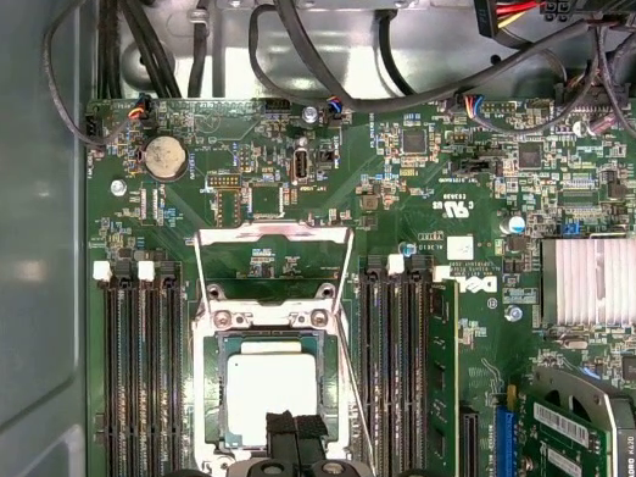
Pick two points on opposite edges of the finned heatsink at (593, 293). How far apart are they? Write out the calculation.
True size ≈ 4.2 cm
Opposite edges: (593, 238), (593, 325)
Size in the image = 325 - 238 = 87 px
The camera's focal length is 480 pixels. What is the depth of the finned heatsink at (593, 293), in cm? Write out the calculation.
Depth = focal length × true size / size in the image = 480 × 4.2 / 87 = 23.2 cm
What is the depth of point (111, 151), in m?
0.237
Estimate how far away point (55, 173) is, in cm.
20.9
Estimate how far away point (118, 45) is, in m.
0.253
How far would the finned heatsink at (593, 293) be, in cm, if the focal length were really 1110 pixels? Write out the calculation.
Depth = focal length × true size / size in the image = 1110 × 4.2 / 87 = 53.6 cm
